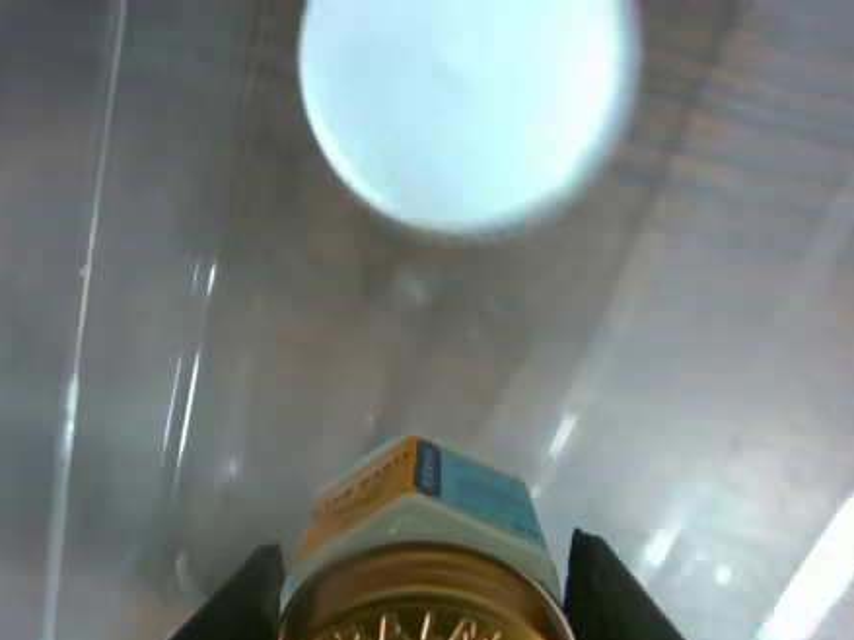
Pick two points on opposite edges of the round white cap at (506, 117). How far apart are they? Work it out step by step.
Physical size: about 8.3 cm
Endpoints: (308, 117), (625, 117)
Apparent size = 625 - 308 = 317 px
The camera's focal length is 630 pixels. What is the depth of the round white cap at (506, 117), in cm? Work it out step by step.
Depth = focal length * physical size / apparent size = 630 * 8.3 / 317 = 16.5 cm
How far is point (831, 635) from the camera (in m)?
0.217
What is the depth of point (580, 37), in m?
0.156
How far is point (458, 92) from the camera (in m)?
0.163
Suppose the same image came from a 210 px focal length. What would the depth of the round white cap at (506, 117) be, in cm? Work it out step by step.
Depth = focal length * physical size / apparent size = 210 * 8.3 / 317 = 5.5 cm
